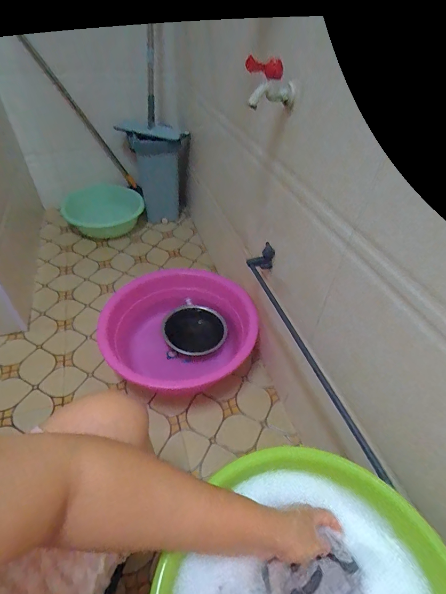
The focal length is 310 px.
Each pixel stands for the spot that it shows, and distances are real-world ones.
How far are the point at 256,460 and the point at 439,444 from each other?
248mm

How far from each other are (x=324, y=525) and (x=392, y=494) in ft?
0.332

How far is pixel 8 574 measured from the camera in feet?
0.983

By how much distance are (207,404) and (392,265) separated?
630mm

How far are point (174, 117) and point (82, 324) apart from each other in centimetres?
82.7

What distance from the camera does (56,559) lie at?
31.9 centimetres

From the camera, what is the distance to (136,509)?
29.7 cm

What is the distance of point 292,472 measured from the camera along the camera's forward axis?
428 millimetres

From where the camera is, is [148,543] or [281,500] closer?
[148,543]

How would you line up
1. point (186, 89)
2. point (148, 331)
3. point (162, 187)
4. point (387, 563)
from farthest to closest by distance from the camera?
point (162, 187)
point (186, 89)
point (148, 331)
point (387, 563)

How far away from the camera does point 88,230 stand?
1337 millimetres

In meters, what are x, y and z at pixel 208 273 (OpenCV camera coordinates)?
(-0.049, -0.079, 1.022)

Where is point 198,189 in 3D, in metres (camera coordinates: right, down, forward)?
(-0.112, -0.489, 1.396)

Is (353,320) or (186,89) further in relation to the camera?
(186,89)

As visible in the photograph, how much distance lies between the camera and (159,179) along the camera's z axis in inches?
51.82

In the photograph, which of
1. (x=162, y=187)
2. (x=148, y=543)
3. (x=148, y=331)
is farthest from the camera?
(x=162, y=187)

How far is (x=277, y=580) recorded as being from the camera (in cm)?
36.6

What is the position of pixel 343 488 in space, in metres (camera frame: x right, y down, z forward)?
(0.165, 0.263, 0.424)

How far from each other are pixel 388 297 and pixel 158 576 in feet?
1.513

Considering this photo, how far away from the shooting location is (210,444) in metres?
0.810

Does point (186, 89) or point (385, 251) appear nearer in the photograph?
point (385, 251)

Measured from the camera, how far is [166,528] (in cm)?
30.7

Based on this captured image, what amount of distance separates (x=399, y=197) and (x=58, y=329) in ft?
3.542
